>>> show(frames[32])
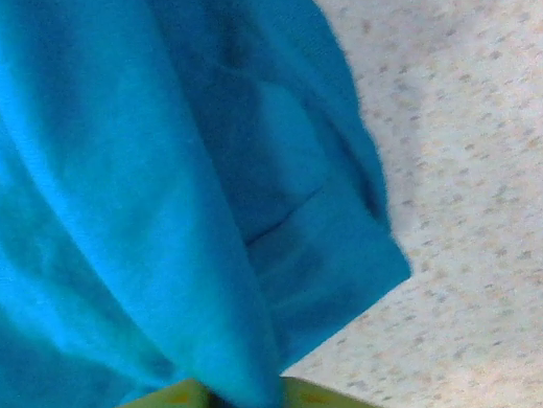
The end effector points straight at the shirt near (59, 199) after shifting 48 millimetres to the left and 36 millimetres up.
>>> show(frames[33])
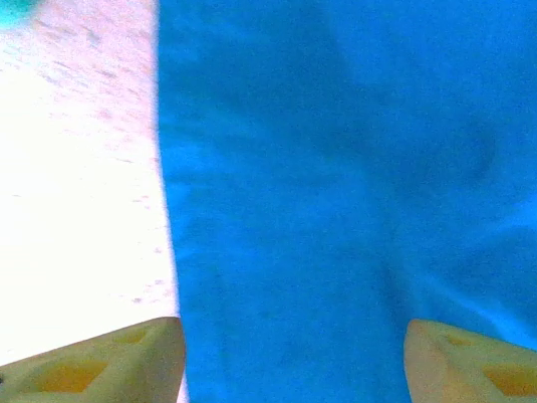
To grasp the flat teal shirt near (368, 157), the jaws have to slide right.
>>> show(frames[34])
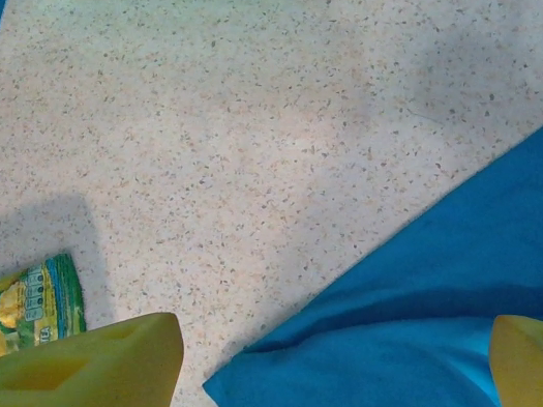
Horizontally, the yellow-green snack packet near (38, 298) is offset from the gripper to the left.
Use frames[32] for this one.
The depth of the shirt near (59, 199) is 106 millimetres.
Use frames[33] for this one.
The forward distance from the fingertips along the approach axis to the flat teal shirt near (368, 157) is 75 millimetres.
